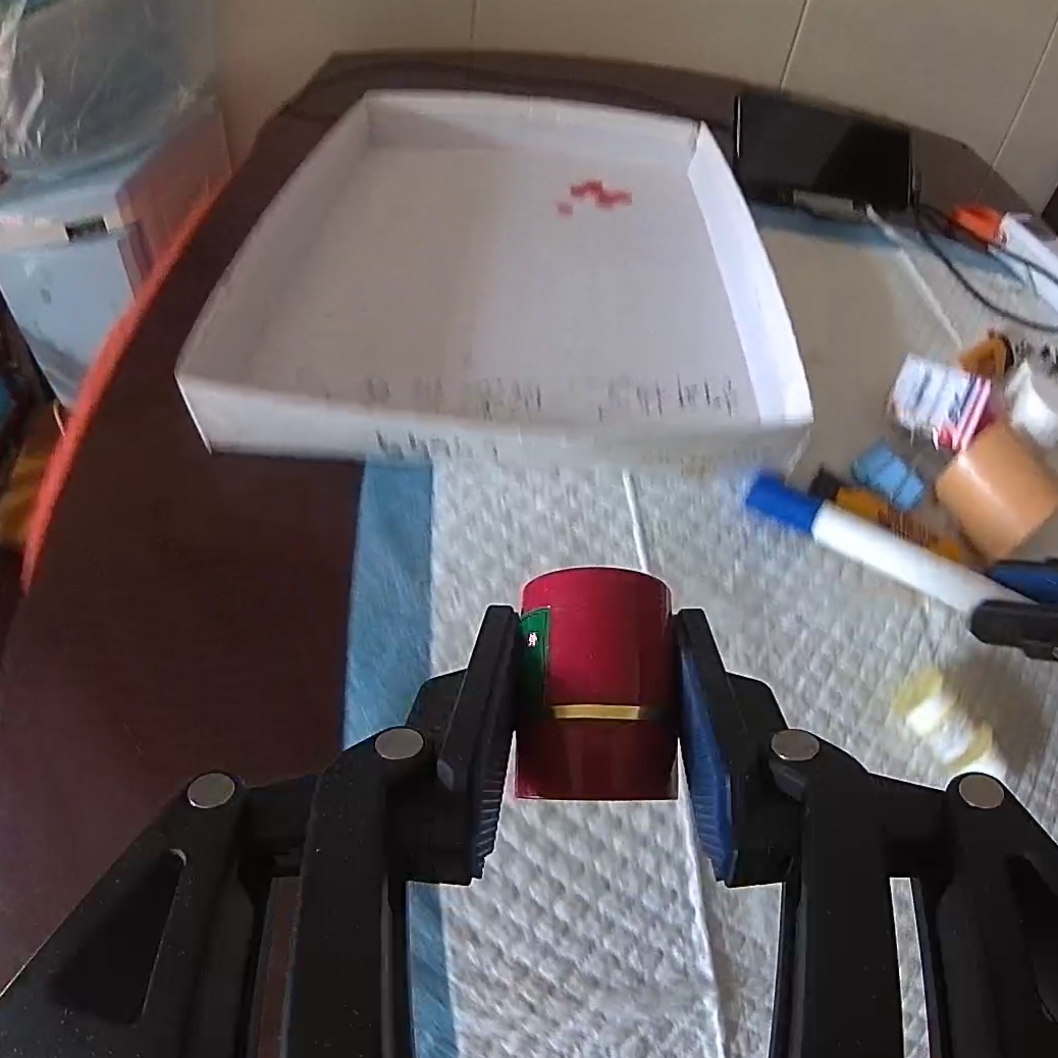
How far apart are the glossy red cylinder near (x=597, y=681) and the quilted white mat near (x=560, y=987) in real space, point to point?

4.7 inches

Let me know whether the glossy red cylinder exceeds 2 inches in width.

No

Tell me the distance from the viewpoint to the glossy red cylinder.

3.8 inches

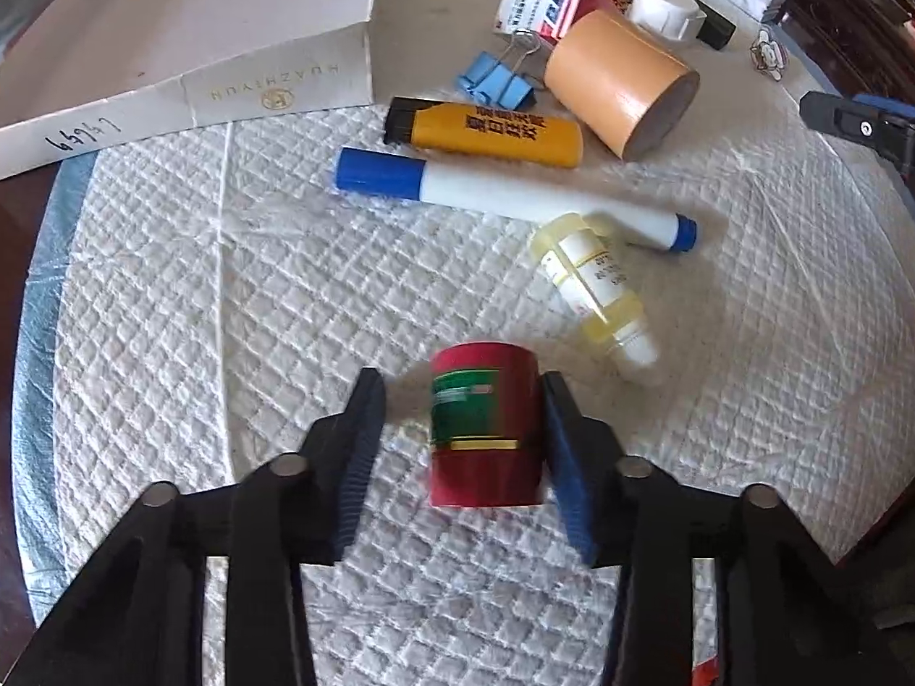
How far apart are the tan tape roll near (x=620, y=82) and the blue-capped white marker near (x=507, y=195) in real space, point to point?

2.3 inches

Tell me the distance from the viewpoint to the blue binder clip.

6.4 inches

